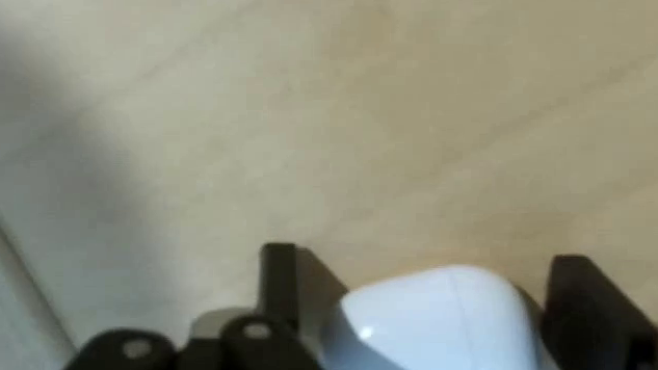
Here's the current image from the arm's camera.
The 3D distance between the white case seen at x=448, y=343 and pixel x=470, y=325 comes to 0.006 metres.
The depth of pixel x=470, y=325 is 0.156 metres.
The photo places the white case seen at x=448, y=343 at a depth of 0.155 metres.
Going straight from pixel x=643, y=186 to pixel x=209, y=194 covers 0.094 metres.
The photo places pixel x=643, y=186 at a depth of 0.168 metres.
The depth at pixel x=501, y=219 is 0.168 metres.
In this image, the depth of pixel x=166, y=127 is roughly 0.160 metres.
